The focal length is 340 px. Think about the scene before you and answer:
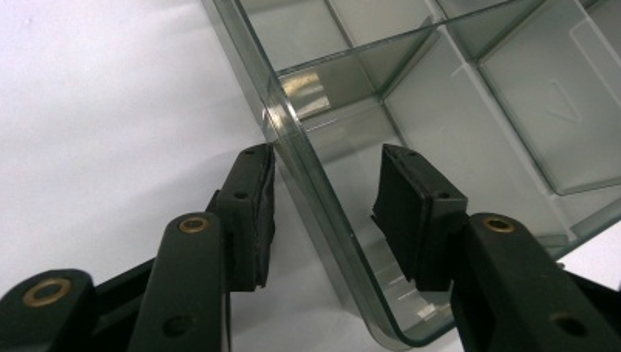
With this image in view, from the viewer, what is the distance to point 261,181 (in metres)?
0.08

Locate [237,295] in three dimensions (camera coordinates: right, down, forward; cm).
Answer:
(-2.2, 3.6, 10.0)

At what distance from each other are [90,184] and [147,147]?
0.02m

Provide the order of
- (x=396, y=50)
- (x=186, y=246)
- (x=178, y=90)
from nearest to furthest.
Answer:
(x=186, y=246) < (x=396, y=50) < (x=178, y=90)

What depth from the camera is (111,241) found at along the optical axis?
97mm

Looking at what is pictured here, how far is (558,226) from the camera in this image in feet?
0.26

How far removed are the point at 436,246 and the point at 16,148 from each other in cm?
12.0

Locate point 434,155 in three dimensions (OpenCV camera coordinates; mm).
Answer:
(41, -7, 110)

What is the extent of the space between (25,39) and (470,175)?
14.7 centimetres

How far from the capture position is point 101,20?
114 millimetres

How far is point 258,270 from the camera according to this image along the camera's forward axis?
0.07 metres

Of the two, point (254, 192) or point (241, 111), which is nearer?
point (254, 192)

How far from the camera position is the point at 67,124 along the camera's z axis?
103 mm

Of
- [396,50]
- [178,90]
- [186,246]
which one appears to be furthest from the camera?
[178,90]

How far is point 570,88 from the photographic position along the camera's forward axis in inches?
4.31

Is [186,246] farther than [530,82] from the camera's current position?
No

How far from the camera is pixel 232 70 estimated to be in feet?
0.39

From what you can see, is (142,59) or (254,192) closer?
(254,192)

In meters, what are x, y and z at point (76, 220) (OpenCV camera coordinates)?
(-0.069, 0.013, 0.097)

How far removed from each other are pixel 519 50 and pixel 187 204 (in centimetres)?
12.6

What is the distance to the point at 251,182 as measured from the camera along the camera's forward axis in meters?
0.07

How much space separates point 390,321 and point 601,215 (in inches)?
2.62
